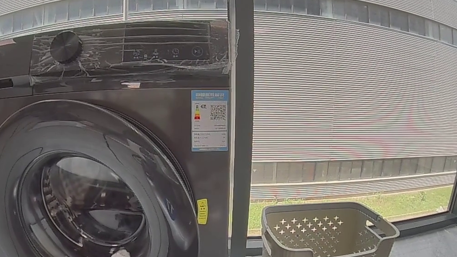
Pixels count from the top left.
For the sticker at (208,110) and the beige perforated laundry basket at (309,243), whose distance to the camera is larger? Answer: the beige perforated laundry basket
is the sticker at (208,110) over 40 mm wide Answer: yes
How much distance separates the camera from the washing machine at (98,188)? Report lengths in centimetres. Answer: 47.5 cm
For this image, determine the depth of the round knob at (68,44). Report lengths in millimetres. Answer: 369 mm
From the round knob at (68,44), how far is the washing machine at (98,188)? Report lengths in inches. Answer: 11.4 in
